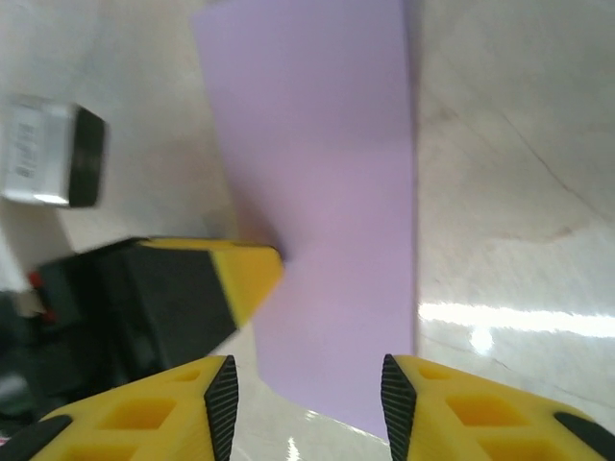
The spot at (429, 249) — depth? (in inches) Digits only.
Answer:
5.8
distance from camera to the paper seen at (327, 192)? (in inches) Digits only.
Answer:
6.6
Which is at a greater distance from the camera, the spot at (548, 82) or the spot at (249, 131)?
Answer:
spot at (249, 131)
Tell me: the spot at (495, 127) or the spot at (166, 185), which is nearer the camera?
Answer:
spot at (495, 127)
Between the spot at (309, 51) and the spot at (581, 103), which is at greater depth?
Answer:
spot at (309, 51)
